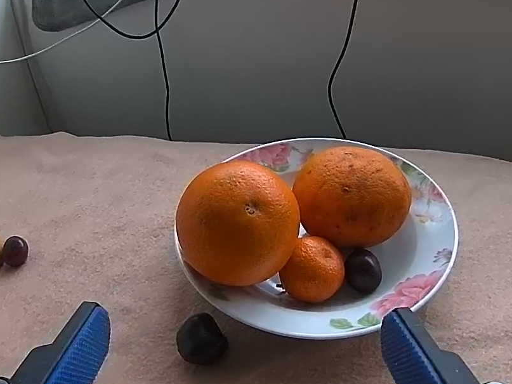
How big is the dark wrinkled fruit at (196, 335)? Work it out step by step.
Real span ≈ 2.6 cm
Endpoints: (186, 320), (213, 362)
Span in the image = sqrt((213 - 186)^2 + (362 - 320)^2) = 50 px
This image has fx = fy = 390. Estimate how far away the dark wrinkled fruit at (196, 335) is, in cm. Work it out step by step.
Depth = focal length * real span / span in the image = 390 * 2.6 / 50 = 20.3 cm
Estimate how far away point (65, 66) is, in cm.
54.3
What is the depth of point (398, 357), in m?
0.098
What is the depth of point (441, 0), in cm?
35.9
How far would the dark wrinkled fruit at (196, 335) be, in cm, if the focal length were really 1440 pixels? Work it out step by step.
Depth = focal length * real span / span in the image = 1440 * 2.6 / 50 = 74.9 cm
